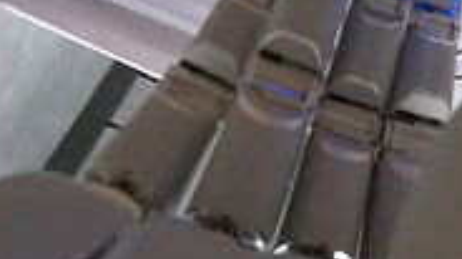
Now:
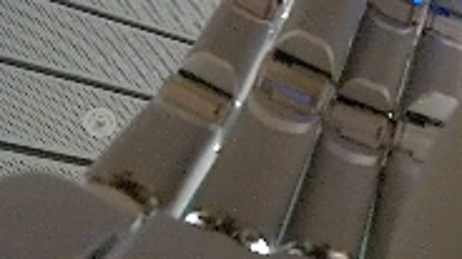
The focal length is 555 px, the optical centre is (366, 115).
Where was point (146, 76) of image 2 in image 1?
hidden
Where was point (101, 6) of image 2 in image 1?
hidden
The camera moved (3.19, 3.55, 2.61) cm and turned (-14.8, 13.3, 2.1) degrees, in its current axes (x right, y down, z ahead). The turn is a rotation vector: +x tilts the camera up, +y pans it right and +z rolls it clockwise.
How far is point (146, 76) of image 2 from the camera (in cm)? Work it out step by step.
Same point in image 1: hidden, so can't triangulate
Depth ≈ 139.4 cm
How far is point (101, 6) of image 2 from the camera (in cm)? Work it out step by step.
Same point in image 1: hidden, so can't triangulate
Depth ≈ 138.9 cm
